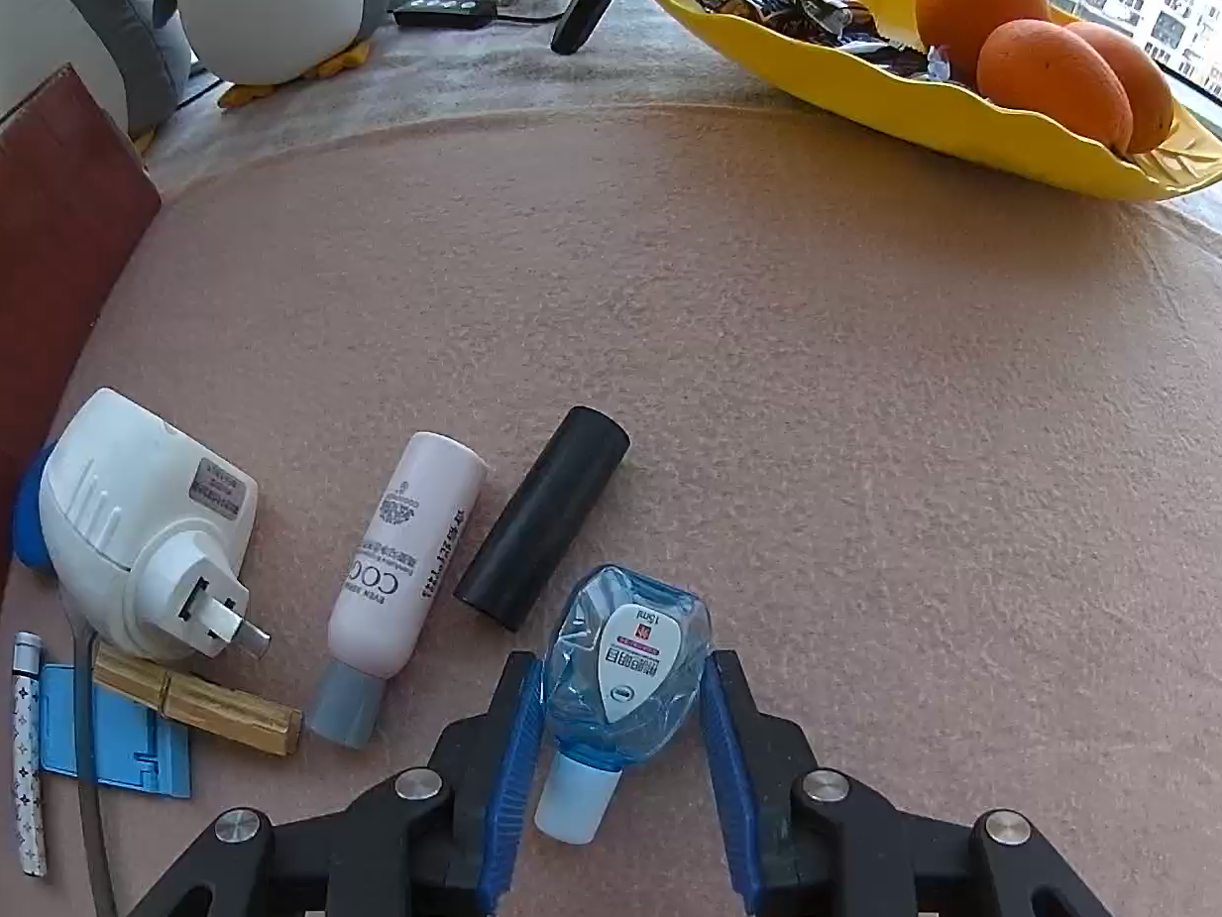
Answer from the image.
If this picture were rotated 180 degrees, would the little blue bottle seen at column 625, row 656 end up to the right or left of the white tube?
Answer:
left
Which way, left or right in the camera view, would the little blue bottle seen at column 625, row 656 need to slide to close the horizontal gap with the white tube?
Answer:
left
